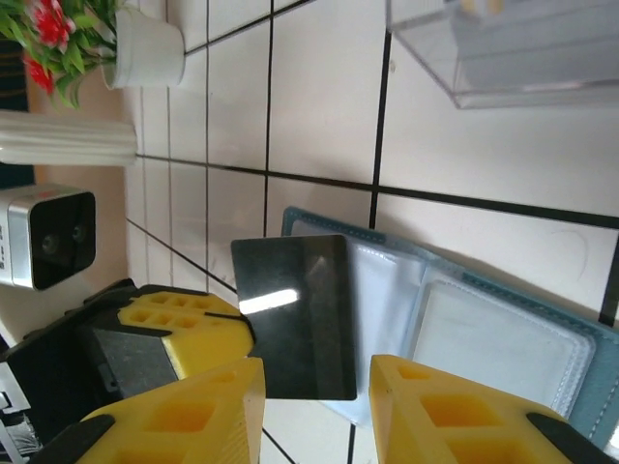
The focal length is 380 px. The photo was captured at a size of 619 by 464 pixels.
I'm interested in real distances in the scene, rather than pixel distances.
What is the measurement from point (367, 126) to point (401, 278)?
0.077 metres

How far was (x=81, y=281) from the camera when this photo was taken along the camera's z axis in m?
0.201

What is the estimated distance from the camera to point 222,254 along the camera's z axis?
0.329 m

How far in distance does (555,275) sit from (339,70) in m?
0.139

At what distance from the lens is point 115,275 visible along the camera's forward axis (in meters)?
0.659

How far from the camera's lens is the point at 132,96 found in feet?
1.645

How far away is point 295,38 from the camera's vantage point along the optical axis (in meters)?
0.224

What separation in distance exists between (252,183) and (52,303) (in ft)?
0.474

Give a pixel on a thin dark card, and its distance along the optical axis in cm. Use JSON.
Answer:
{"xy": [295, 313], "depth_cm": 17.6}

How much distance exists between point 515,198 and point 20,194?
0.655 feet

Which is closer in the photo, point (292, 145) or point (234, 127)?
point (292, 145)

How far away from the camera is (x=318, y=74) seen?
0.211 m

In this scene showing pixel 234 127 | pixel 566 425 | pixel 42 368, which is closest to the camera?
pixel 566 425

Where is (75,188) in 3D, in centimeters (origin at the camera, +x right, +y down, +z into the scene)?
(-11.8, -2.4, 19.2)

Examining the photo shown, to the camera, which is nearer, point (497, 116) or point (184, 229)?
point (497, 116)

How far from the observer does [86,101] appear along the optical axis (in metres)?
0.581

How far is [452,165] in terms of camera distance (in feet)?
0.501

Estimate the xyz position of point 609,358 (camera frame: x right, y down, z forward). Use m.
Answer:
(0.088, 0.036, 0.111)
